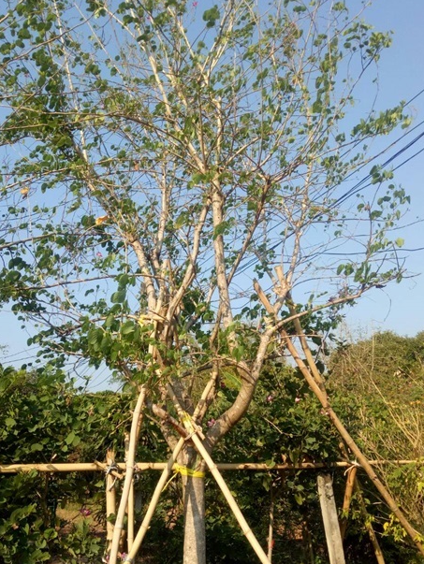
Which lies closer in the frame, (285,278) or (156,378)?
(156,378)

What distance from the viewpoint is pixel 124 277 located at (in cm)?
371

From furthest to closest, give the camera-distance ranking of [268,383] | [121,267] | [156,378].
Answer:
[268,383]
[121,267]
[156,378]

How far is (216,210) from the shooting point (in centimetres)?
475

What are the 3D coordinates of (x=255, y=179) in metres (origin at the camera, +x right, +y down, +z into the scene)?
(0.32, -0.76, 4.94)

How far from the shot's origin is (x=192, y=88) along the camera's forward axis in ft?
15.9

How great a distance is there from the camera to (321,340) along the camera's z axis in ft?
17.0

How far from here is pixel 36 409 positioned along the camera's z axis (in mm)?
4215

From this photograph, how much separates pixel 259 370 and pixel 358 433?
1.78 meters

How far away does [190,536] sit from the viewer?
13.4 ft

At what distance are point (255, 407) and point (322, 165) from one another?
79.6 inches

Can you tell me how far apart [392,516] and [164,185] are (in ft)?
10.4

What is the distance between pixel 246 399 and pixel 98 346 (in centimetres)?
125

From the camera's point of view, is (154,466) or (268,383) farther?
(268,383)

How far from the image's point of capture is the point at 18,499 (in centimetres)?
395

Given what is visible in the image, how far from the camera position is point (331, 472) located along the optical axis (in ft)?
17.8

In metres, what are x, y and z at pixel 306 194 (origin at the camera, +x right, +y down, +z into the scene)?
(0.71, -0.66, 5.03)

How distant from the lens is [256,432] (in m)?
5.27

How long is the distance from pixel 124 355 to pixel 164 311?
762 millimetres

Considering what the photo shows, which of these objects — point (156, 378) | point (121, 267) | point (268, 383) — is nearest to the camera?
point (156, 378)

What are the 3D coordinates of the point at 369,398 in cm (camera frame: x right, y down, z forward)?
(152, 114, 637)

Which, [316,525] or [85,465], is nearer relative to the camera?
[85,465]

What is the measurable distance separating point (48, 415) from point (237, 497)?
7.04 feet
